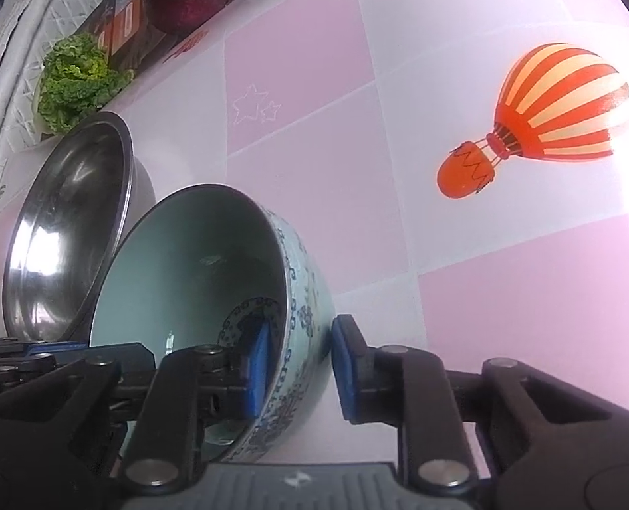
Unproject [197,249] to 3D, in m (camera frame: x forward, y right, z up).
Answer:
(0.185, -0.044, 0.002)

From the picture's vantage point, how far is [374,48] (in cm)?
23.4

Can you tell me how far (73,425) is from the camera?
0.069 metres

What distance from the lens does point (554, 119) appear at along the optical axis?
17.3 cm

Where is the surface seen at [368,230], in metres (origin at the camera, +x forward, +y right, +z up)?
(0.207, 0.022, 0.010)

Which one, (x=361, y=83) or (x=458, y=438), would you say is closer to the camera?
(x=458, y=438)

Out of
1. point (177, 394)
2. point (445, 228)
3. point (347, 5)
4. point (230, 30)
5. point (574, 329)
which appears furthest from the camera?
point (230, 30)

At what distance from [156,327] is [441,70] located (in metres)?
0.165

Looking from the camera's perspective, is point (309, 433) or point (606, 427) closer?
point (606, 427)

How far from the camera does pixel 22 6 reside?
0.807 m

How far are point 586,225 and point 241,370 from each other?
0.127 meters

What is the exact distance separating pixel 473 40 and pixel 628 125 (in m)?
0.081

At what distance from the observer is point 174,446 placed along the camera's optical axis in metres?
0.065

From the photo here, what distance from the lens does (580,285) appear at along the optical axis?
0.493 ft

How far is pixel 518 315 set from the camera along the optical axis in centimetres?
15.9

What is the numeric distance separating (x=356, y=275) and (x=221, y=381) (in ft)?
0.375

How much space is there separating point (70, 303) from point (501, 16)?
0.328 metres

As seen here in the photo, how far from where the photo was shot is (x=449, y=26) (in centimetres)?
21.2

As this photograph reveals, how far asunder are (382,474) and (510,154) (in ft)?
0.487

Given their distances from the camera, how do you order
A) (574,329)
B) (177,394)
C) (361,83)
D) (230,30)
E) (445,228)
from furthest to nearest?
(230,30) > (361,83) > (445,228) > (574,329) > (177,394)

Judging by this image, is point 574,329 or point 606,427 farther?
point 574,329

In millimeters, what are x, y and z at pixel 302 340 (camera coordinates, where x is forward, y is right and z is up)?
(124, -3, -22)

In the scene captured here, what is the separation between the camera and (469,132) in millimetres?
190
